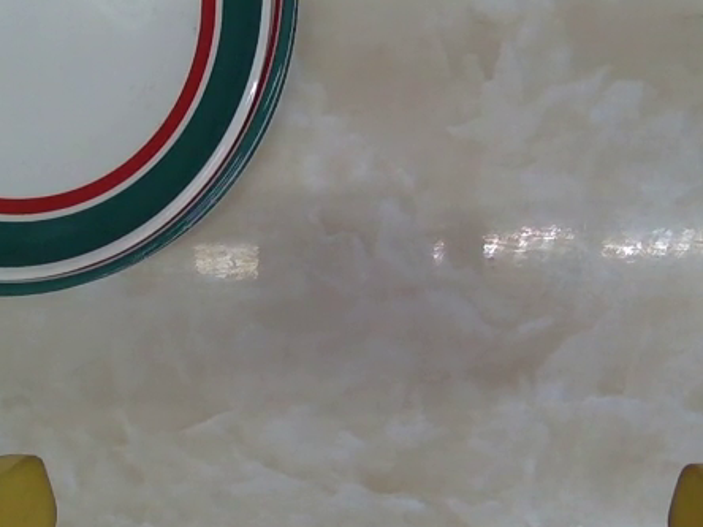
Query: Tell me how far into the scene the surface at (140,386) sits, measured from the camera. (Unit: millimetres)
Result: 241 millimetres
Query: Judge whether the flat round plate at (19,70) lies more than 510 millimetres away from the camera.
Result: Nope
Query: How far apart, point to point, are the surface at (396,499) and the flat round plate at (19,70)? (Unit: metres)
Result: 0.211 metres
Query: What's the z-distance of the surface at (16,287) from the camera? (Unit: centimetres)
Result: 20.6 centimetres
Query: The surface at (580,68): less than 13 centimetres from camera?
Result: Nope
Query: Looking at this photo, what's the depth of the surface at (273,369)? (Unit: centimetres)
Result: 23.8 centimetres
